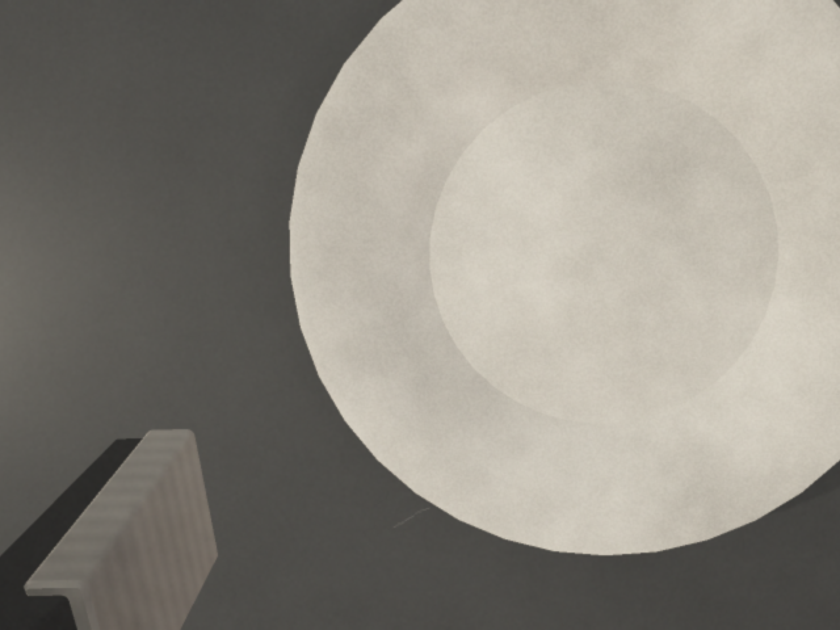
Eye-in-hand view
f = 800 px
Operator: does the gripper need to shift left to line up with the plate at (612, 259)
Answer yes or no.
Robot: no
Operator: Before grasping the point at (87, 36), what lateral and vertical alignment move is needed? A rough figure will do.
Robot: left by 140 millimetres, then up by 49 millimetres
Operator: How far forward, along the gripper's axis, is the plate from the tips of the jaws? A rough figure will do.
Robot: ~148 millimetres
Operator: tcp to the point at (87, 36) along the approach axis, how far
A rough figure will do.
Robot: ~175 millimetres
